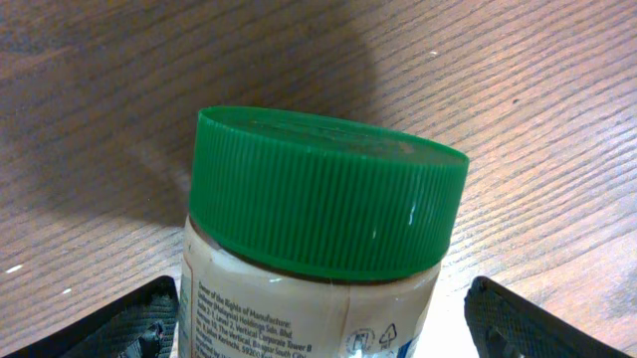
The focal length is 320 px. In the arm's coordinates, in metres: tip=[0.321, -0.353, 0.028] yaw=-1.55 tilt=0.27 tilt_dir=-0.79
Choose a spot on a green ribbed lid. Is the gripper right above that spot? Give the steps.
Green ribbed lid: pixel (328, 194)
Spot straight below the gripper: (301, 243)
Gap right in the picture ≈ -0.003 m
Gap up in the picture ≈ 0.040 m
Picture right, in the arm's axes = (cos(yaw), sin(yaw)) = (cos(-1.55), sin(-1.55)) = (0.021, -1.000)
Picture up, in the arm's axes = (-sin(yaw), cos(yaw)) = (1.000, 0.021)
Move = gap right × picture right + gap up × picture up = -0.003 × (0.021, -1.000) + 0.040 × (1.000, 0.021) = (0.040, 0.004) m
New position = tip + move = (0.321, -0.353) + (0.040, 0.004) = (0.361, -0.349) m
Length of the move = √(0.040² + 0.004²) = 0.040 m
Lined up (within 0.02 m)? 0.040 ≥ 0.02, so no
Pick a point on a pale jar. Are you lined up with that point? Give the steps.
Pale jar: pixel (298, 308)
Spot straight below the gripper: (301, 243)
Gap right in the picture ≈ -0.010 m
Gap up in the picture ≈ 0.018 m (measured parallel to the ground, though from here the point appears below the landing spot)
Picture right, in the arm's axes = (cos(yaw), sin(yaw)) = (cos(-1.55), sin(-1.55)) = (0.021, -1.000)
Picture up, in the arm's axes = (-sin(yaw), cos(yaw)) = (1.000, 0.021)
Move = gap right × picture right + gap up × picture up = -0.010 × (0.021, -1.000) + 0.018 × (1.000, 0.021) = (0.018, 0.010) m
New position = tip + move = (0.321, -0.353) + (0.018, 0.010) = (0.339, -0.343) m
Length of the move = √(0.018² + 0.010²) = 0.021 m
Lined up (within 0.02 m)? 0.021 ≥ 0.02, so no
